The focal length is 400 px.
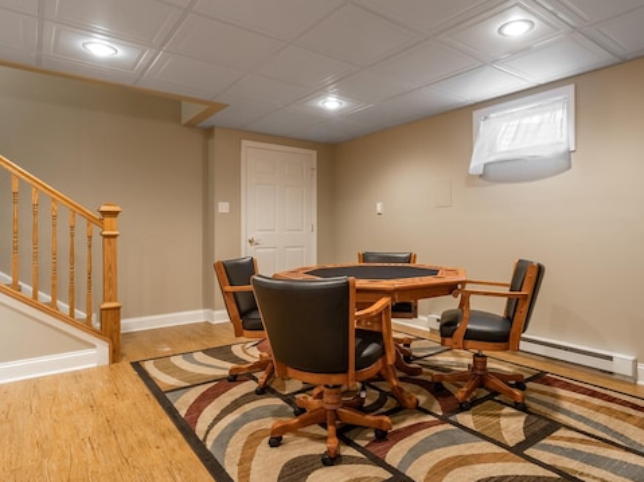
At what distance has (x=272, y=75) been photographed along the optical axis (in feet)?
10.3

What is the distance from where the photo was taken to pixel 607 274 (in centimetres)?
275

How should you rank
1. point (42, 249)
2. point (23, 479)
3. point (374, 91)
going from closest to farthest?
point (23, 479)
point (374, 91)
point (42, 249)

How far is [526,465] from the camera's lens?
1700mm

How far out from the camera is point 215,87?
3.42 m

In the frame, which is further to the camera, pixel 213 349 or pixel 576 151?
pixel 213 349

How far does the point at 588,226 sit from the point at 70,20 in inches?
144

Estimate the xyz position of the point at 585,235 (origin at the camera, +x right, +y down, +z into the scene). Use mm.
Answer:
(2031, -42, 2872)

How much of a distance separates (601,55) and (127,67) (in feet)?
11.0

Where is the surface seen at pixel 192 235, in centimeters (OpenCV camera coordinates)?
(-150, -7, 485)

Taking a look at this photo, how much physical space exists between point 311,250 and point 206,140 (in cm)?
190

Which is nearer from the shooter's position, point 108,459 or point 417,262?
point 108,459

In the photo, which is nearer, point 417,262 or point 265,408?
point 265,408

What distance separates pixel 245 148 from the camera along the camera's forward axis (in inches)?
191

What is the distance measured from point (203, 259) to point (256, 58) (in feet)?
9.00

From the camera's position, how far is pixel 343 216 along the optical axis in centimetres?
543

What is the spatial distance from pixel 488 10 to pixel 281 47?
1.30 metres

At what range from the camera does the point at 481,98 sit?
3471 millimetres

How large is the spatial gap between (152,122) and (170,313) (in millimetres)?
2140

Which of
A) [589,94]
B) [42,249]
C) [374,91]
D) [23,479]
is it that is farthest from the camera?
[42,249]

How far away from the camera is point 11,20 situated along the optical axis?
242 centimetres

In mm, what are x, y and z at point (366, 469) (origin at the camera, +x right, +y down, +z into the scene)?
(202, 1011, 1746)

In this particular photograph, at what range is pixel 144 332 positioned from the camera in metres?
4.40
